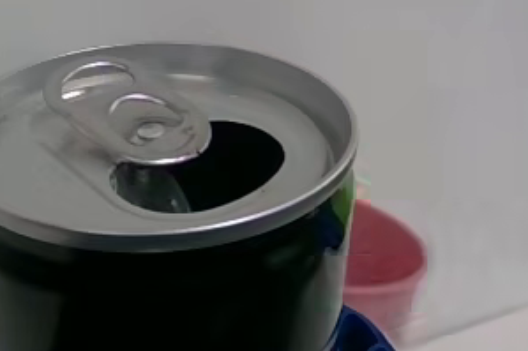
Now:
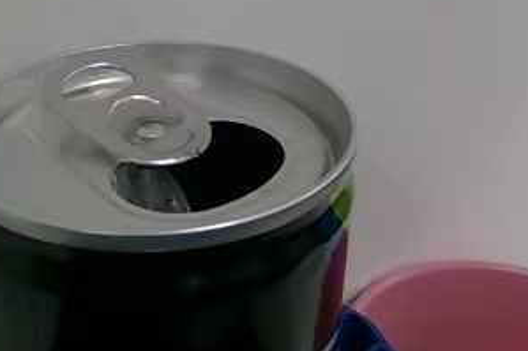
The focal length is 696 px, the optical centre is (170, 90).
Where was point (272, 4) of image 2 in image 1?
out of view
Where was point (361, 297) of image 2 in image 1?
hidden
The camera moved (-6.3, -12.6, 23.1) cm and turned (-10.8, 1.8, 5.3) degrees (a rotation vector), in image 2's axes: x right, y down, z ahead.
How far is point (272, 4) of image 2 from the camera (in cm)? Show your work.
Match in image 1: out of view, so can't triangulate
Depth ≈ 21.5 cm
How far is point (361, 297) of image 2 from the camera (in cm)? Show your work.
Match in image 1: hidden, so can't triangulate
Depth ≈ 30.3 cm
